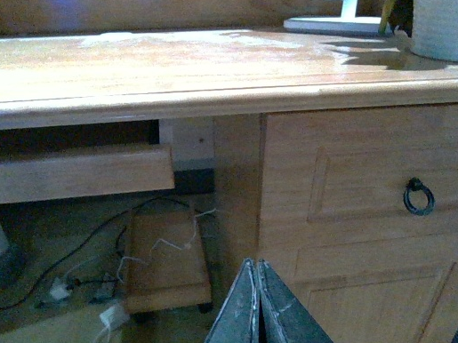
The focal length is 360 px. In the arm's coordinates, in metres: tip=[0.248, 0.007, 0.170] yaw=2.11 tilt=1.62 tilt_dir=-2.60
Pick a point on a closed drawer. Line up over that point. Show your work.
Closed drawer: pixel (374, 185)
Where the gripper would land: (250, 330)
Gap right in the picture ≈ 0.171 m
Gap up in the picture ≈ 0.310 m
Picture right, in the arm's axes = (cos(yaw), sin(yaw)) = (cos(2.11), sin(2.11)) = (-0.513, 0.858)
Picture up, in the arm's axes = (-sin(yaw), cos(yaw)) = (-0.858, -0.513)
Move = gap right · picture right + gap up · picture up = 0.171 · (-0.513, 0.858) + 0.310 · (-0.858, -0.513) = (-0.354, -0.012) m
Target = tip + move = (0.248, 0.007) + (-0.354, -0.012) = (-0.106, -0.005) m
Distance to move = √((-0.354)² + (-0.012)²) = 0.354 m
Lined up before the move (within 0.02 m)? 0.354 ≥ 0.02, so no
